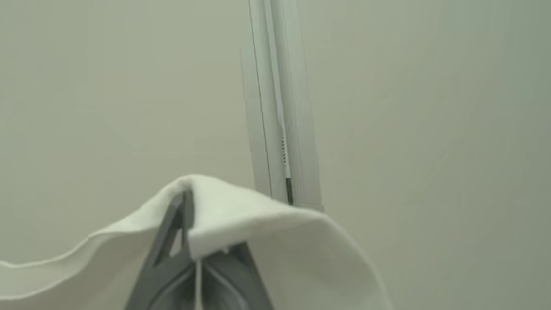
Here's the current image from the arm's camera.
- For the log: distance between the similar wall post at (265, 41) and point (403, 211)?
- Approx. 25.5 cm
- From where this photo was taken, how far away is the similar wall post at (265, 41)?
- Approx. 51.9 cm
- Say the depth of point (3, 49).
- Approx. 52.3 cm
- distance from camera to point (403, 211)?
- Approx. 47.9 cm
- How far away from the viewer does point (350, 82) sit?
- Approx. 50.3 cm
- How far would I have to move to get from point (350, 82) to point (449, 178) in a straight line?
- Approx. 14.8 cm
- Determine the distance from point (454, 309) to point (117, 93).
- Approx. 45.6 cm
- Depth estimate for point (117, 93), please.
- Approx. 50.4 cm
